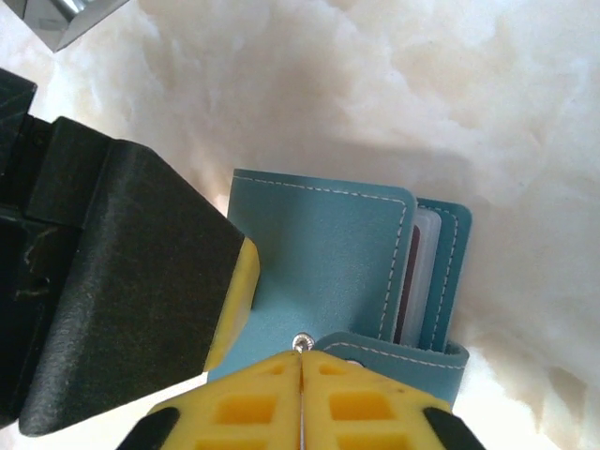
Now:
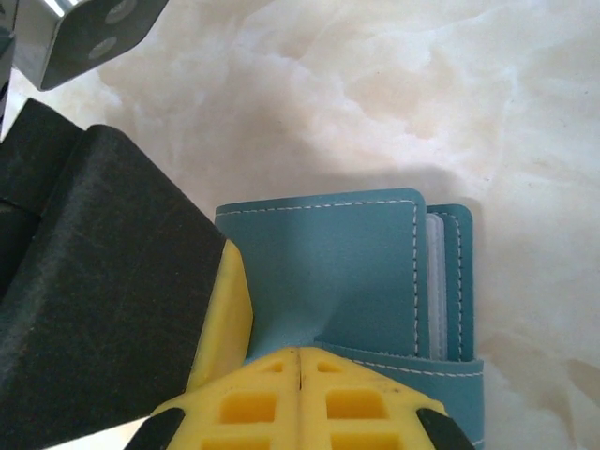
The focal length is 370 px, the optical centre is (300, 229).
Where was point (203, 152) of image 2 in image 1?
[239, 104]
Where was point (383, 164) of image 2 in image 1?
[418, 149]
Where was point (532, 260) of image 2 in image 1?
[545, 272]
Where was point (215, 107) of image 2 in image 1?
[253, 55]
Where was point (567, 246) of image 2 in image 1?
[585, 266]
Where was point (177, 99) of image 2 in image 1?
[216, 40]
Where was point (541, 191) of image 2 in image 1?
[575, 206]
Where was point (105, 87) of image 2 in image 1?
[143, 14]
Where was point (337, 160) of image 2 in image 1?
[372, 136]
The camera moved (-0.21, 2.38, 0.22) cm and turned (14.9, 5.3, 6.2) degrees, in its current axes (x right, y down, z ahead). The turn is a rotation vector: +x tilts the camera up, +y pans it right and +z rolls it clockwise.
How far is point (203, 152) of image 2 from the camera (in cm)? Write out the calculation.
Same point in image 1: (239, 104)
Lens distortion: small
Corrected for the turn = (239, 104) rotated by (-14.9, -5.3, -6.2) degrees = (199, 212)
Parallax in y = 212 - 152 = 60 px
Pixels from centre = 212 - 229 = -17 px
Depth = (focal length · move down - pixels from centre · move ahead) / parallax = (370 · 2.38 - (-17) · 0.22) / 60 = (880.6 - (-3.74)) / 60 = 884.34 / 60 = 14.7 cm
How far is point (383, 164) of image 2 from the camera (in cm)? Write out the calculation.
Same point in image 1: (418, 149)
Lens distortion: small
Corrected for the turn = (418, 149) rotated by (-14.9, -5.3, -6.2) degrees = (375, 237)
Parallax in y = 237 - 164 = 73 px
Pixels from centre = 237 - 229 = 8 px
Depth = (focal length · move down - pixels from centre · move ahead) / parallax = (370 · 2.38 - 8 · 0.22) / 73 = (880.6 - 1.76) / 73 = 878.84 / 73 = 12.0 cm
